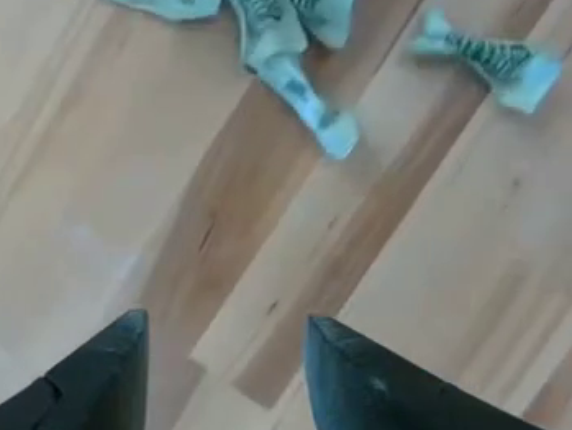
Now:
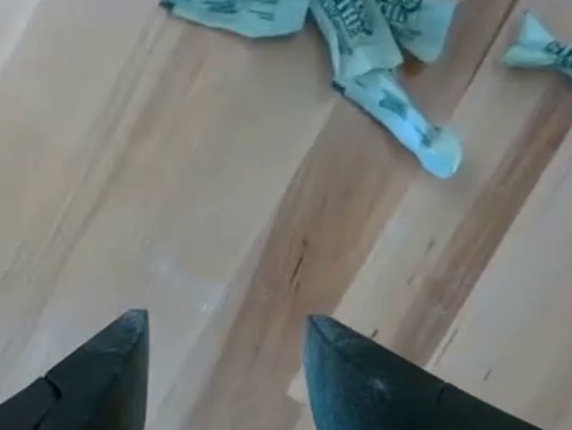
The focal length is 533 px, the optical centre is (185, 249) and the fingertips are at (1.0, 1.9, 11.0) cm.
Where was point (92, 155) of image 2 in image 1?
[24, 124]
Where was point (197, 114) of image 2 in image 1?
[119, 91]
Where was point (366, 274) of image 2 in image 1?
[269, 249]
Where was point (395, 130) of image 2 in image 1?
[301, 112]
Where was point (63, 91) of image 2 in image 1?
out of view
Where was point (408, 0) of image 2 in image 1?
out of view
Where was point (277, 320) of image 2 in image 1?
[184, 288]
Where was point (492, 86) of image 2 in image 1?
[398, 74]
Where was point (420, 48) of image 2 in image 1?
[327, 34]
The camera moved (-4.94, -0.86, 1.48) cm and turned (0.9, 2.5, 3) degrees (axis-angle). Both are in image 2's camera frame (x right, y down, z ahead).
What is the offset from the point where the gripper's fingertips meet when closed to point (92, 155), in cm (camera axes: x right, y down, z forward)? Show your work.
Match in image 1: (24, 124)
Lens distortion: small
With the camera's turn undone = (24, 124) rotated by (-0.9, -2.5, -3) degrees = (-7, 140)
Shift in x = -7 − 92 = -99 px
Pixels from centre = -7 − 185 = -192 px
Depth = (focal length × move right − pixels from centre × move ahead) ÷ shift = (533 × (-4.94) − (-192) × 1.48) ÷ (-99) = (-2633.02 − (-284.16)) ÷ (-99) = -2348.86 ÷ (-99) = 23.7 cm
Right of the camera = (x − centre x) × depth ÷ focal length = (92 − 185) × 23.7 ÷ 533 = -4.1 cm
Down from the camera = (y − centre y) × depth ÷ focal length = (155 − 249) × 23.7 ÷ 533 = -4.2 cm
Offset = (right, down, depth) − fingertips = (-4.1, -4.2, 23.7) − (1.0, 1.9, 11.0) = (-5.1, -6.1, 12.7) cm
Between the fingers? no
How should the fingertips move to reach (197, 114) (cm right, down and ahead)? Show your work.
Match in image 1: (119, 91)
Lens distortion: small
With the camera's turn undone = (119, 91) rotated by (-0.9, -2.5, -3) degrees = (88, 103)
Shift in x = 88 − 197 = -109 px
Pixels from centre = 88 − 185 = -97 px
Depth = (focal length × move right − pixels from centre × move ahead) ÷ shift = (533 × (-4.94) − (-97) × 1.48) ÷ (-109) = (-2633.02 − (-143.56)) ÷ (-109) = -2489.46 ÷ (-109) = 22.8 cm
Right of the camera = (x − centre x) × depth ÷ focal length = (197 − 185) × 22.8 ÷ 533 = 0.5 cm
Down from the camera = (y − centre y) × depth ÷ focal length = (114 − 249) × 22.8 ÷ 533 = -5.8 cm
Offset = (right, down, depth) − fingertips = (0.5, -5.8, 22.8) − (1.0, 1.9, 11.0) = (-0.5, -7.7, 11.8) cm
Between the fingers? no
